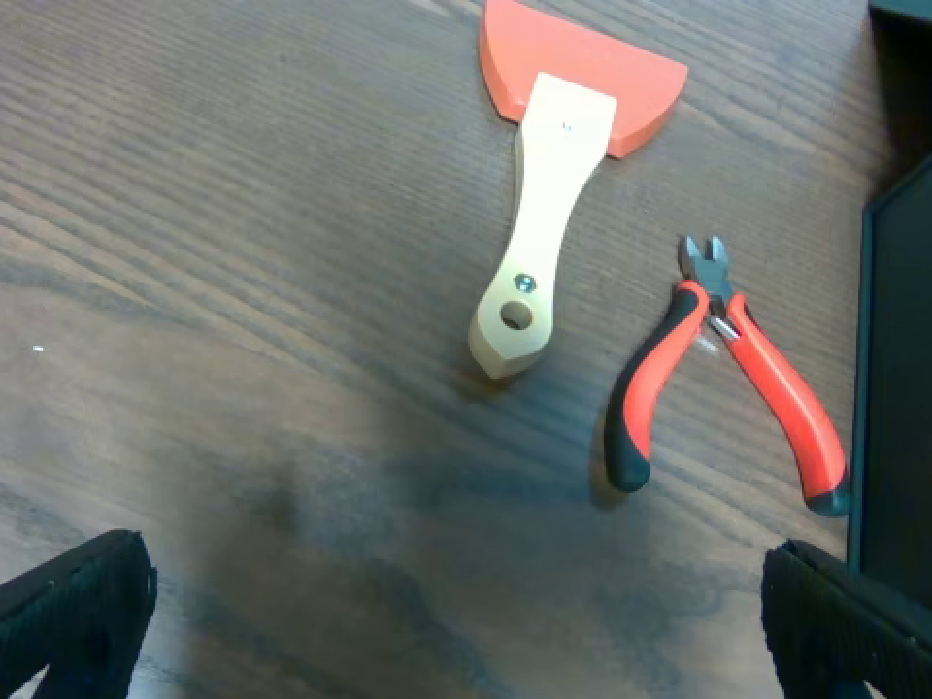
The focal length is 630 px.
Prompt: Is the cream handle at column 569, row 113 left or right of the gripper, and by how much?
Response: right by 0.042 m

Prompt: In the direction the gripper is pointing, how far off is the cream handle?
Response: 0.187 m

